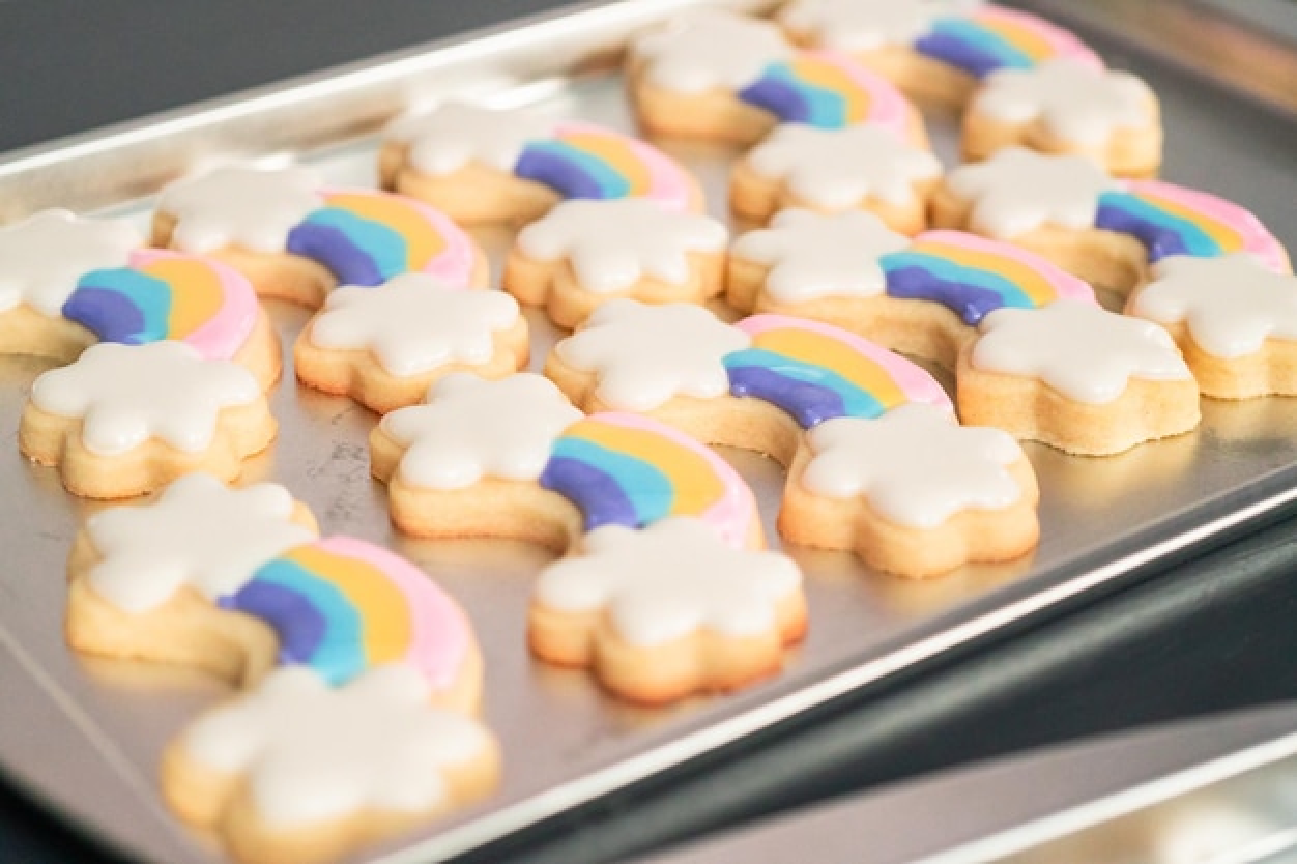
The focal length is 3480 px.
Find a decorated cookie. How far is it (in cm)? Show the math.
Position in the image: (732, 371)
Opposite edges: (550, 359), (943, 392)
Span in the image = sqrt((943 - 550)**2 + (392 - 359)**2) = 394 px
Real span ~ 7.1 cm
Depth = focal length * real span / span in the image = 3480 * 7.1 / 394 = 62.7 cm
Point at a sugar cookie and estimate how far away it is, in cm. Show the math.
Position in the image: (143, 417)
Opposite edges: (19, 427), (268, 411)
Span in the image = sqrt((268 - 19)**2 + (427 - 411)**2) = 250 px
Real span ~ 4.4 cm
Depth = focal length * real span / span in the image = 3480 * 4.4 / 250 = 61.2 cm
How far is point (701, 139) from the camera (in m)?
0.735
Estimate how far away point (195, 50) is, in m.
0.722
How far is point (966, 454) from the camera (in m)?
0.598
